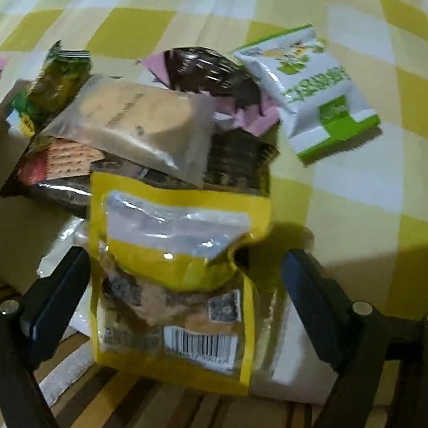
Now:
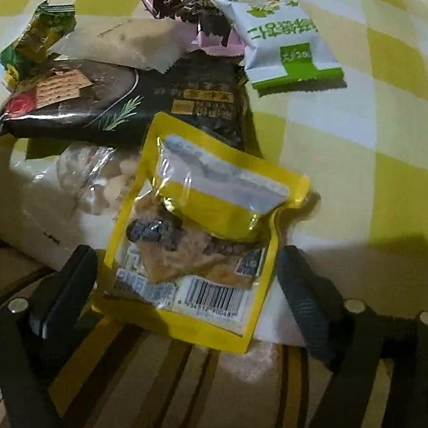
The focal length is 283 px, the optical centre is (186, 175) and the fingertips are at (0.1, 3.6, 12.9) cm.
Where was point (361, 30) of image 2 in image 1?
[390, 71]
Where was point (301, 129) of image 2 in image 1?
[327, 196]
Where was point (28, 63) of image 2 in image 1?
[43, 113]
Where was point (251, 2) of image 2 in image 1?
[275, 53]
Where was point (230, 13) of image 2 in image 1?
[257, 71]
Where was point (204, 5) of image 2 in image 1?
[228, 71]
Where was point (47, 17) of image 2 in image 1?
[60, 63]
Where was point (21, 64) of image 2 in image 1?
[36, 114]
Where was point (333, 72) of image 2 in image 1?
[371, 121]
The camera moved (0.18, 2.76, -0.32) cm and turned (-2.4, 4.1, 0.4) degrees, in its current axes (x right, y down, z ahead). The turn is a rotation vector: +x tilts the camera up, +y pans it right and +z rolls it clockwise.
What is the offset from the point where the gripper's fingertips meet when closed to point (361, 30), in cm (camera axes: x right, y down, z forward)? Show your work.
In image 1: (390, 71)
Lens distortion: too large to triangulate
Depth ≈ 15.9 cm
Right of the camera ≈ 12.9 cm
Down from the camera ≈ -10.7 cm
From the fingertips = (right, down, depth) − fingertips = (12.9, -10.7, 15.9) − (0.1, 3.6, 12.9) = (12.8, -14.3, 3.0) cm
Would the fingertips close on that exact spot? no
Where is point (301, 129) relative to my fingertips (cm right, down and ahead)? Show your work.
In image 1: (327, 196)
Lens distortion: too large to triangulate
Depth ≈ 13.5 cm
Right of the camera ≈ 5.9 cm
Down from the camera ≈ -2.4 cm
From the fingertips = (right, down, depth) − fingertips = (5.9, -2.4, 13.5) − (0.1, 3.6, 12.9) = (5.8, -6.0, 0.6) cm
Would the fingertips close on that exact spot? no
